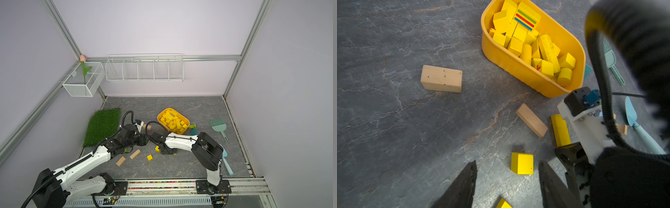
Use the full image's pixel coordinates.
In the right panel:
Measured in the wrist cam image, the yellow building blocks at pixel (526, 41)'s vertical distance from the end effector's aim line is 84 mm up.
The lateral move that lines the hand up with the yellow cube at pixel (522, 162) is 29 mm to the right.
Relative to the jaws, the side-to-side position of the tub at pixel (518, 68) is 28 mm to the right.
Relative to the gripper's fingertips, the chunkier tan block at pixel (441, 79) is positioned 104 mm to the left, 33 mm up and 125 mm forward.
With respect to the gripper tips, the lateral displacement of the yellow building blocks at pixel (526, 41) is 55 mm to the right.
